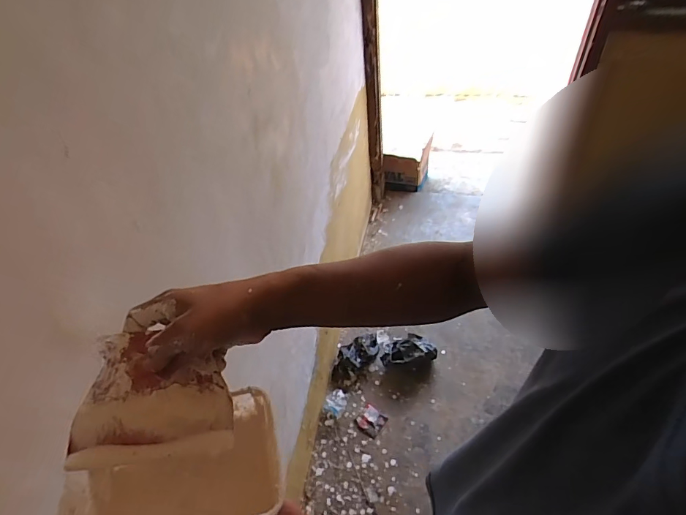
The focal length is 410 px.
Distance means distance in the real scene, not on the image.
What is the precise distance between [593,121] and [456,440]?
1270 millimetres

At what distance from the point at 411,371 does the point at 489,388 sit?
0.924 feet

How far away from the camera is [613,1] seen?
4.464 feet

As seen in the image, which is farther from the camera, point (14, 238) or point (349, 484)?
point (349, 484)

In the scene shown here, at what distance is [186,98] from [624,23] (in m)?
1.539

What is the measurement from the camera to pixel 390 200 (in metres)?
2.203

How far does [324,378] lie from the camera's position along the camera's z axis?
1431 mm

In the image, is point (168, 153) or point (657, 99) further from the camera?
point (657, 99)

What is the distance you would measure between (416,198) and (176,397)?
1.976m

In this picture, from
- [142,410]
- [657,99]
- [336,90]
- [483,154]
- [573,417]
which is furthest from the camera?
[483,154]

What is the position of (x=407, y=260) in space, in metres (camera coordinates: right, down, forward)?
(0.065, 0.003, 0.416)

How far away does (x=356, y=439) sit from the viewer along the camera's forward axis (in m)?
1.410

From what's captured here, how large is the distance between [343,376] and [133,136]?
1242 millimetres

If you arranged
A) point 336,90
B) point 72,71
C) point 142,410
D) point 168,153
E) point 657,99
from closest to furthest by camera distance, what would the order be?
point 142,410 → point 72,71 → point 168,153 → point 336,90 → point 657,99

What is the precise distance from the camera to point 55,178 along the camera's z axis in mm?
366

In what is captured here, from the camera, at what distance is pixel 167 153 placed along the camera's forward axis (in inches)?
20.56

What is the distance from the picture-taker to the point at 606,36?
139.8cm

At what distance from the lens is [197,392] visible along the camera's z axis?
353mm

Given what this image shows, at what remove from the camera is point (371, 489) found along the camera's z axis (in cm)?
130.7

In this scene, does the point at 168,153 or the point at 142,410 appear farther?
the point at 168,153

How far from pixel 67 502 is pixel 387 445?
3.934 ft

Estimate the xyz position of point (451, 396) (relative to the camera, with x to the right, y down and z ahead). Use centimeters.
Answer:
(39.0, 49.7, 148.5)

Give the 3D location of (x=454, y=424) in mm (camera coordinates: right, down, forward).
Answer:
(381, 571, 1413)
